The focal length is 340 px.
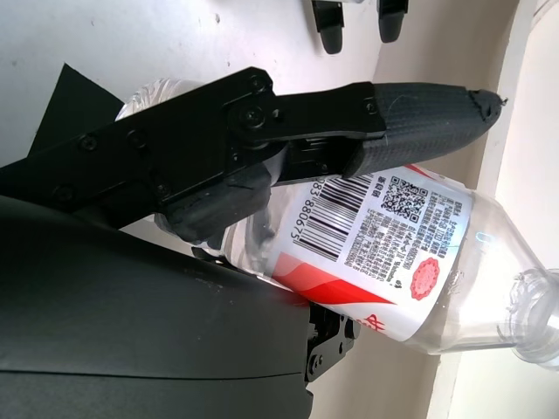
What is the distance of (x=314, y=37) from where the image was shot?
36.8 cm

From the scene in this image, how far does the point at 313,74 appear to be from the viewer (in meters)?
0.387

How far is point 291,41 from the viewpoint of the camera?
1.032ft

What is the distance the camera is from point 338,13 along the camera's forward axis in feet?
1.103

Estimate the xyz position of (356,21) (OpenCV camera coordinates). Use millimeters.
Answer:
(107, -289, 520)

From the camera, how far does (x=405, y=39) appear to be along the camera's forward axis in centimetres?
82.1

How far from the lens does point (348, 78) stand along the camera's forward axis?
1.793 feet

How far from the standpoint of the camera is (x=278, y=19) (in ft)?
0.928

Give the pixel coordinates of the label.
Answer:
[376, 236]

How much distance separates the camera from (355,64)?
0.574 metres
